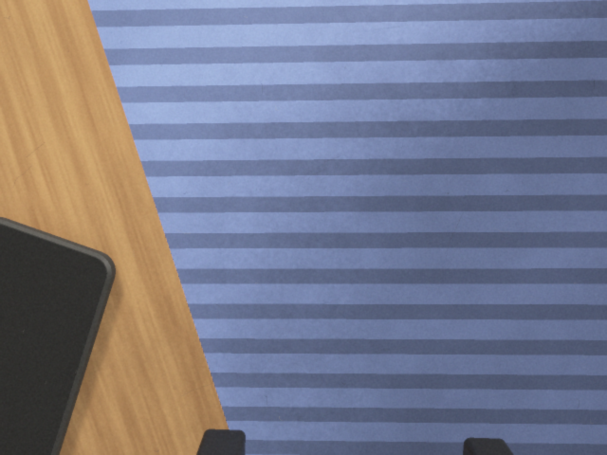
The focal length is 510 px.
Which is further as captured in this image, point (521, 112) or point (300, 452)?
point (300, 452)

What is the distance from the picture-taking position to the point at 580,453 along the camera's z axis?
10.18 inches

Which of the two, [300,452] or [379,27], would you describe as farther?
[300,452]

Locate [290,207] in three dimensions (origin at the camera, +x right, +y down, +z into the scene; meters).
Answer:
(-0.006, -0.010, 0.251)

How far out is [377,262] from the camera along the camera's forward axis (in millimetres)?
253

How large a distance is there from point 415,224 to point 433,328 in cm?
5.3

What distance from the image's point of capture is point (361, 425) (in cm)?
26.1

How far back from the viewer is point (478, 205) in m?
0.248

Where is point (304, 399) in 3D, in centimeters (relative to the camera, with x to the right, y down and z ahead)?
(0.1, 8.7, 26.1)

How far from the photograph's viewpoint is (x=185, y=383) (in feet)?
0.859

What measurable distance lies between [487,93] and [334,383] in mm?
160

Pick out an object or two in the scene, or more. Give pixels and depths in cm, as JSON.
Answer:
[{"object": "phone", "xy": [45, 333], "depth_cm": 25.3}]

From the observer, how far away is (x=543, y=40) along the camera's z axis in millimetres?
239

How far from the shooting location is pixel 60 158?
0.829 feet

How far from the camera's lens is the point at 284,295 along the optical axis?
0.256 m

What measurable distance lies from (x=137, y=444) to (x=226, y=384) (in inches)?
2.25

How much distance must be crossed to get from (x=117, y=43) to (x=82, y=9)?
22mm
